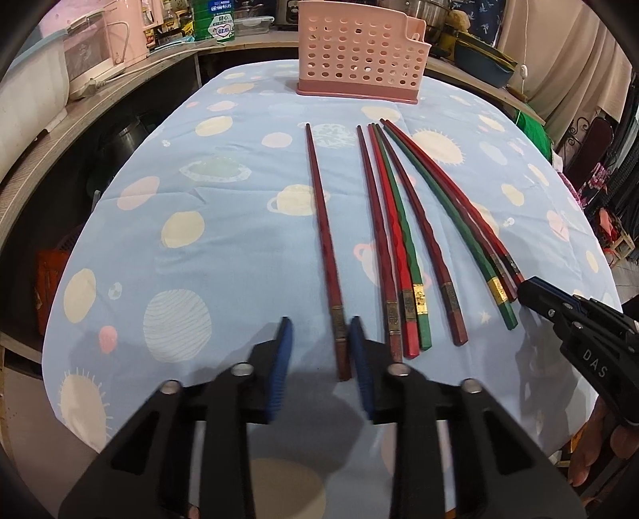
Estimate the extra distance from the camera to point <151, 185> compared with point <126, 331>. I need it in cm. Answer: Relative to the camera, point <151, 185> is deeper than point <126, 331> by 6.7 cm.
Q: distance between point <126, 331> and point <256, 332>, in cm? Answer: Point <256, 332> lies at a distance from point <126, 331> of about 9.0 cm.
Out of point <256, 332> and point <363, 237>, which one is the farther away? Answer: Measured from the camera, the farther of point <256, 332> and point <363, 237> is point <363, 237>.
Verify: point <415, 80> has smaller depth from the camera than point <178, 138>. Answer: no
Distance of point <334, 401> from the lens, in cm? Answer: Measured from the camera, point <334, 401> is 10.8 cm away.
